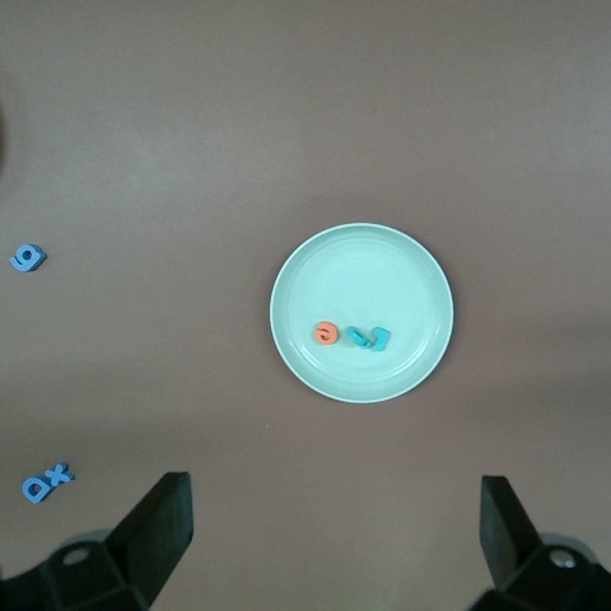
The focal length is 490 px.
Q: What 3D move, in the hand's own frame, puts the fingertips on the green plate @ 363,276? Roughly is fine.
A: right 0 inches, up 2 inches, forward 15 inches
